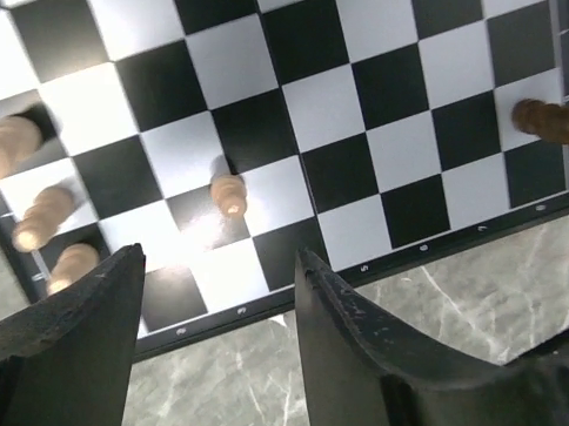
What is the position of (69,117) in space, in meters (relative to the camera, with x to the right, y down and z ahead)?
(-0.090, -0.040, 0.205)

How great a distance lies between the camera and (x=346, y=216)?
24.7 centimetres

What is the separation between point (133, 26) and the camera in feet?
0.65

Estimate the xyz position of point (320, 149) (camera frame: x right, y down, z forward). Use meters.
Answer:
(0.016, -0.029, 0.233)

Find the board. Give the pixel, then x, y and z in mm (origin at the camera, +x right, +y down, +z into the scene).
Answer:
(329, 56), at (19, -67, 219)

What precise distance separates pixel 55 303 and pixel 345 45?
0.17 meters

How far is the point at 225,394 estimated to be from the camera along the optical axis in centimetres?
28.8

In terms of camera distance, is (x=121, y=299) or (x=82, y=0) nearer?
(x=121, y=299)

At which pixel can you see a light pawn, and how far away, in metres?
[227, 194], 0.211 metres

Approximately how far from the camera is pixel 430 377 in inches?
2.47

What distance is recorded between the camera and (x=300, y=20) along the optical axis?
0.21 m

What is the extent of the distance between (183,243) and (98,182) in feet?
0.16

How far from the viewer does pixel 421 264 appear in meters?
0.27

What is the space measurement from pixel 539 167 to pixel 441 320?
10.0 centimetres

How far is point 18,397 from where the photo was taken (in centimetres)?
6.1

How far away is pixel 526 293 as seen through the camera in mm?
306

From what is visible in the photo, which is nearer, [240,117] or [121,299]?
[121,299]

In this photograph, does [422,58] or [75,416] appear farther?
[422,58]

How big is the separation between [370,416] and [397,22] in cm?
19.4
